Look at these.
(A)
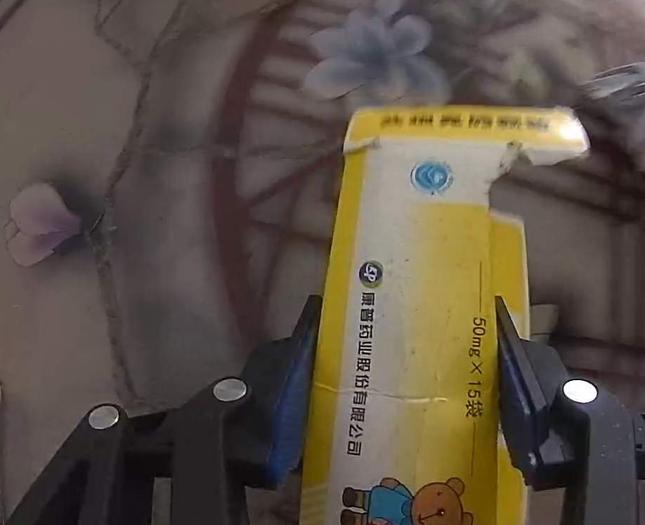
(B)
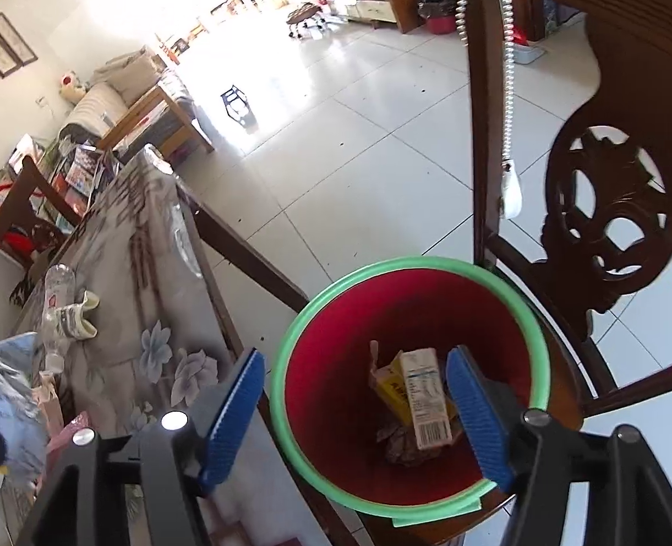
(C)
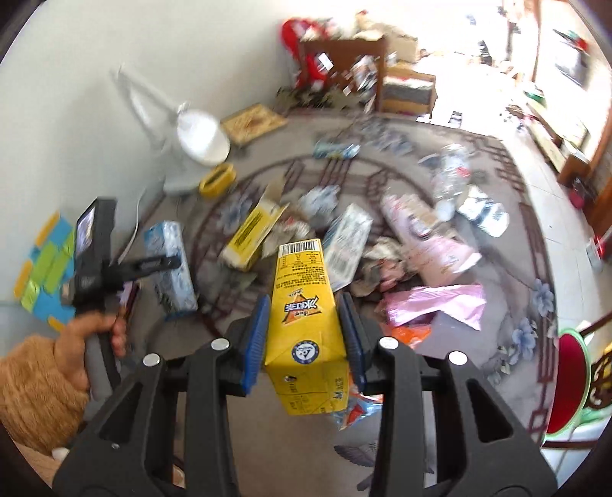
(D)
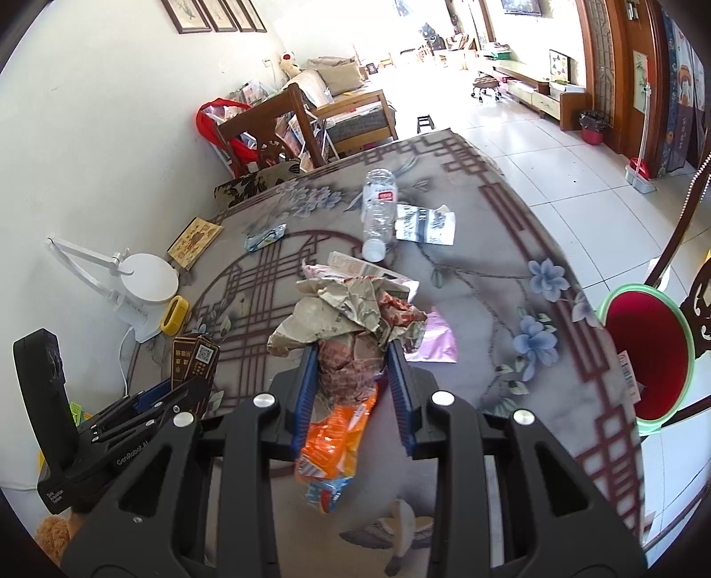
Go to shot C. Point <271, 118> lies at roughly 0.643 meters from the camera.
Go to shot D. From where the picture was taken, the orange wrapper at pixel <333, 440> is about 0.212 meters away.
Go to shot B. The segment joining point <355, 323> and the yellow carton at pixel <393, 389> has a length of 0.113 meters.
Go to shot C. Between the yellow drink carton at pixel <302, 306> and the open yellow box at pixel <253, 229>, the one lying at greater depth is the open yellow box.
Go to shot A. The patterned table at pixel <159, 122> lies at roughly 0.178 meters from the camera.
